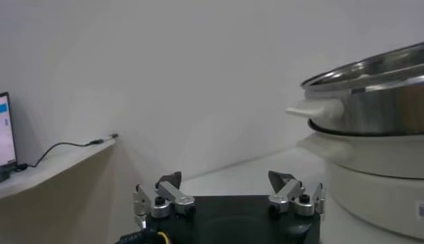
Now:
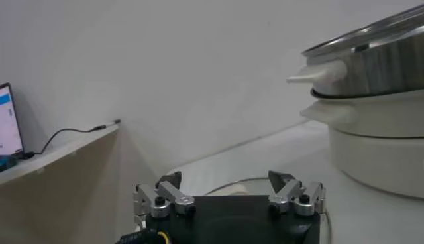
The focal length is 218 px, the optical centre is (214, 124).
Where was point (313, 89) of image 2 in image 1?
[311, 119]
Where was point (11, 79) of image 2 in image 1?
[10, 87]
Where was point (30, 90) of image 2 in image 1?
[29, 101]
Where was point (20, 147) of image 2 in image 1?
[13, 158]
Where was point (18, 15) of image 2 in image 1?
[23, 28]
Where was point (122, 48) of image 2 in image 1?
[124, 64]
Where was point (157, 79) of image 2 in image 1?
[157, 96]
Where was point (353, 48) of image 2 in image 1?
[350, 90]
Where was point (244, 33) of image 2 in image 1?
[244, 56]
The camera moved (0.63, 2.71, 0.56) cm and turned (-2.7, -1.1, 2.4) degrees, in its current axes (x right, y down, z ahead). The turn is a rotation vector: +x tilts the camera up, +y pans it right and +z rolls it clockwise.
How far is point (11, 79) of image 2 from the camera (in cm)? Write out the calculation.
In image 1: (10, 87)
Lens distortion: small
Without the rotation = (10, 87) rotated by (2.7, 1.1, -2.4) degrees = (15, 86)
Parallax in y = 86 - 79 = 7 px, too small to triangulate
Depth by eye: about 70.9 cm
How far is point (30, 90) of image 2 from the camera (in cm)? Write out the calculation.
In image 1: (29, 101)
Lens distortion: small
Without the rotation = (29, 101) rotated by (2.7, 1.1, -2.4) degrees = (34, 99)
Parallax in y = 99 - 90 = 9 px, too small to triangulate
Depth by eye: about 71.3 cm
